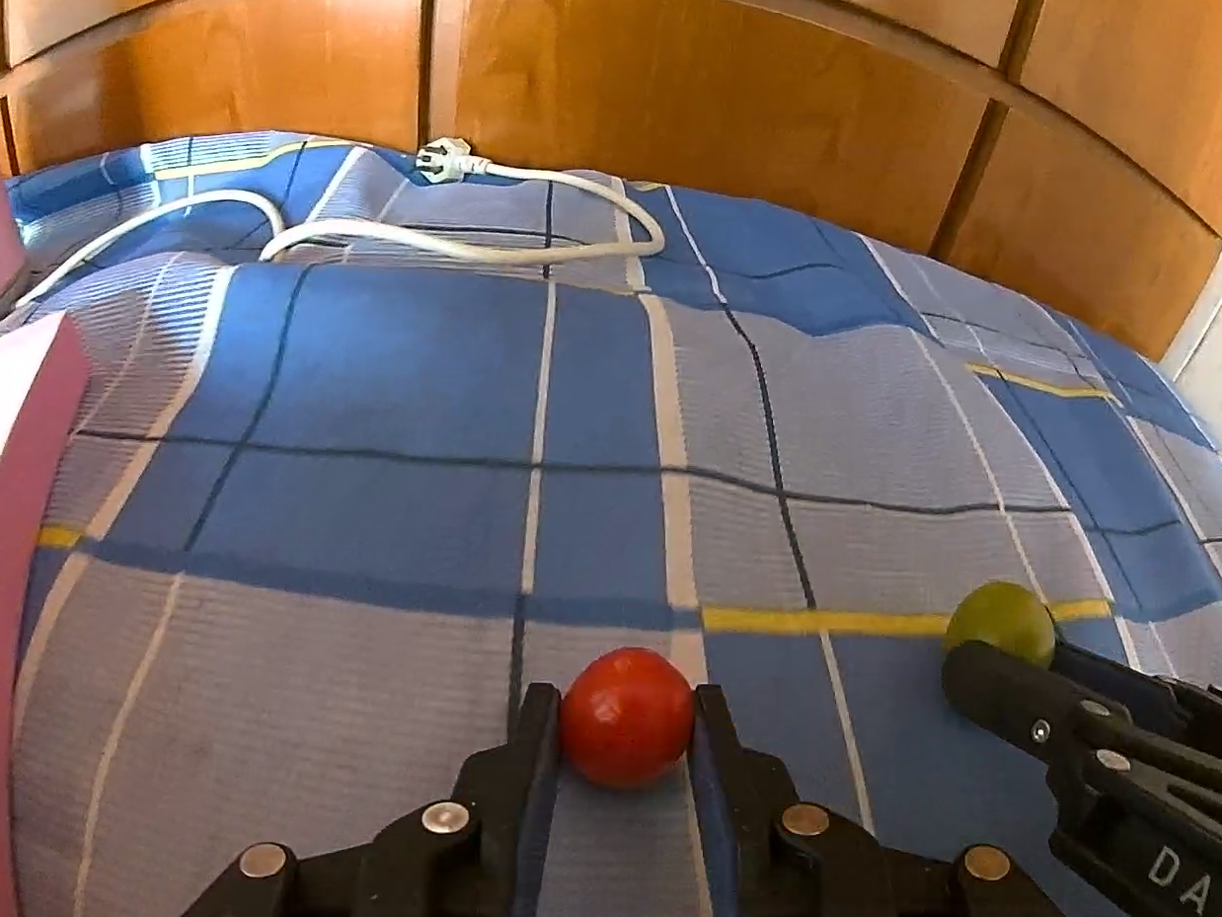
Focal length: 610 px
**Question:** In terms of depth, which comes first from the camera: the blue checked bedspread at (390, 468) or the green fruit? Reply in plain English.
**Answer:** It's the green fruit.

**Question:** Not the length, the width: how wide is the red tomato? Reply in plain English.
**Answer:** 2.5 cm, roughly.

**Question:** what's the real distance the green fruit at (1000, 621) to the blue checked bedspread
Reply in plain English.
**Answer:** ~17.0 cm

